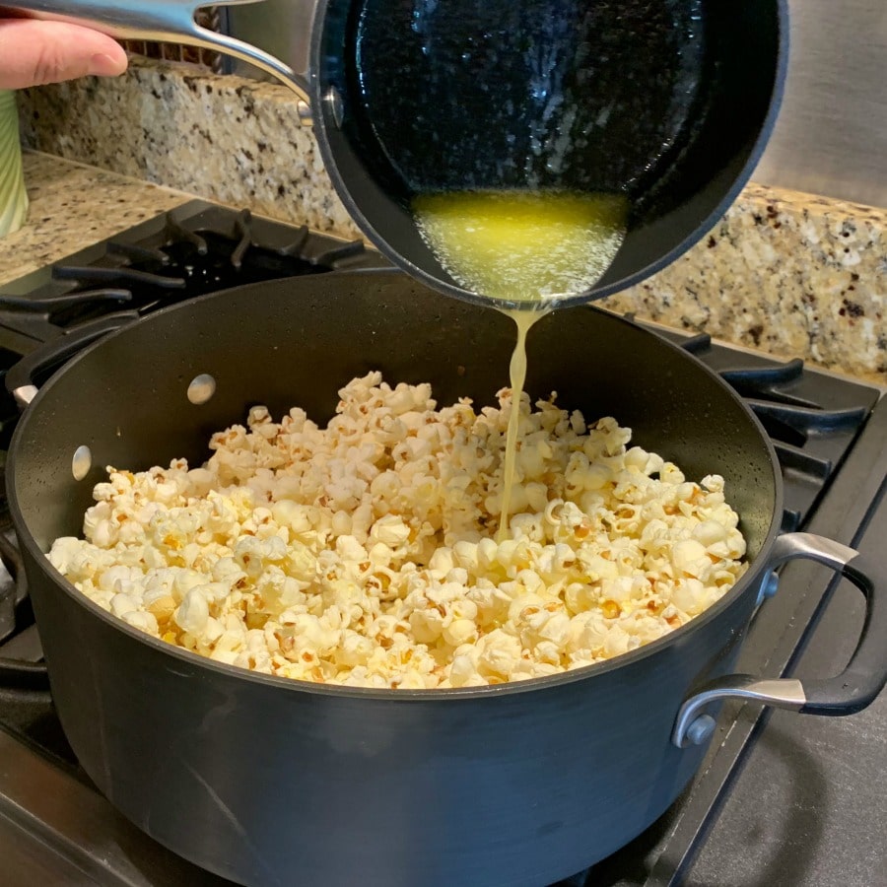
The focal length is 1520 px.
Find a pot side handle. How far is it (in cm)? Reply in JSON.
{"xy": [58, 355], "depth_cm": 72.3}
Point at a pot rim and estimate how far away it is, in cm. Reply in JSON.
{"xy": [390, 695], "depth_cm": 47.5}
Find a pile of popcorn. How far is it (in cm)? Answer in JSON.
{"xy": [409, 545], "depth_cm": 67.6}
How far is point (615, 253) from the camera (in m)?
0.62
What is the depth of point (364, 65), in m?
0.60
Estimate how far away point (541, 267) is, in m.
0.62
